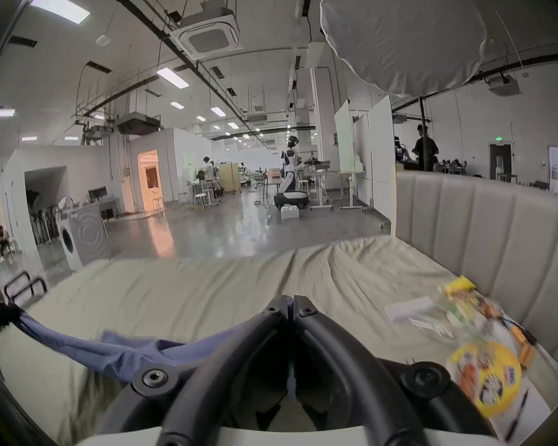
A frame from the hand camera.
Query: Depth to the spot at pixel (374, 191), please. Give it in m. Leave out the unit.
Result: 3.02
Query: How much more depth does the spot at pixel (194, 207) have than the spot at pixel (439, 209)? Give it in m. Leave out the unit.
Result: 4.84
Query: How far does the spot at pixel (221, 228) lie from the point of view of this shot? Give it in m. Leave out the unit.
Result: 3.29
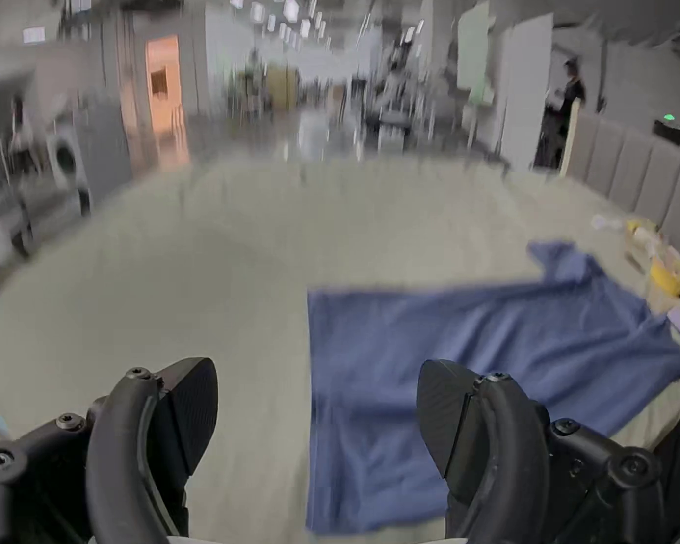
Query: Depth to the spot at pixel (532, 212), please. Give it in m. Leave out the unit.
Result: 0.69
Query: How much more depth does the spot at pixel (209, 117) have than the spot at pixel (522, 158)? Give it in m. Leave out the unit.
Result: 3.08
Query: How far does the spot at pixel (497, 101) lie from the point of view of this shot? Give it in m. Leave out the unit.
Result: 2.97
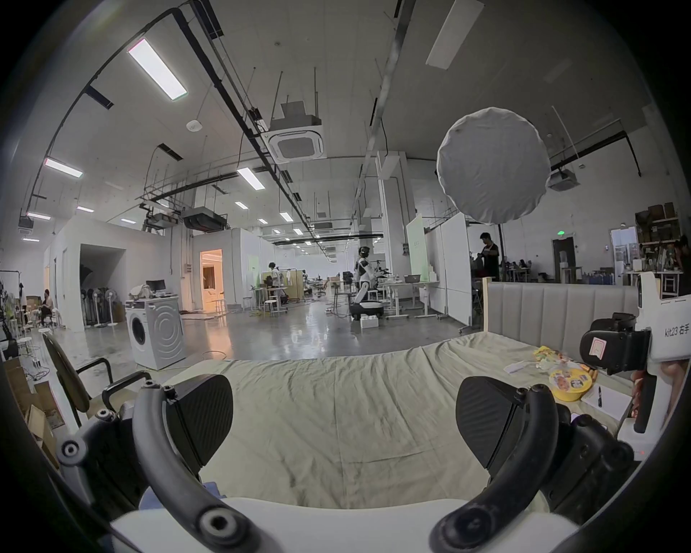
Query: Depth to the spot at pixel (340, 195), please. Give it in m. Leave out the unit.
Result: 8.25
Query: How much more depth does the spot at pixel (369, 107) have than the spot at pixel (491, 178)? Give it in m. Leave out the unit.
Result: 3.00
Query: How far does the spot at pixel (233, 269) lie from the point of view of this shot? Give it in m. Leave out the unit.
Result: 6.62
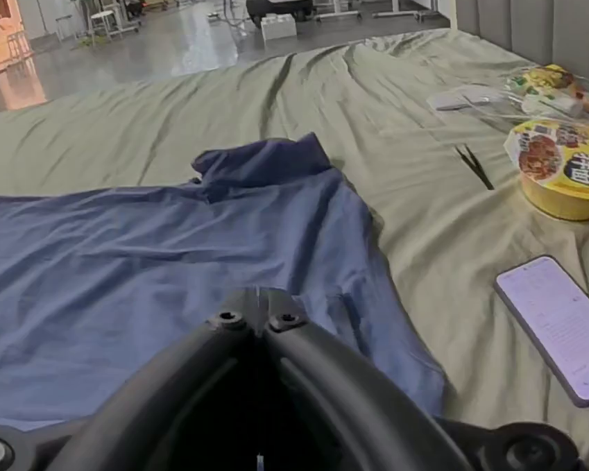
Query: Depth to the spot at pixel (547, 332), please. Give it in m. Leave out the unit.
Result: 0.31
Query: How much more depth does the spot at pixel (134, 30) have than the spot at pixel (90, 340)? Give it in m. Leave out the unit.
Result: 4.72
Query: How far does the spot at pixel (35, 227) lie from the point of view of this shot? Give it in m. Leave out the unit.
Result: 0.52
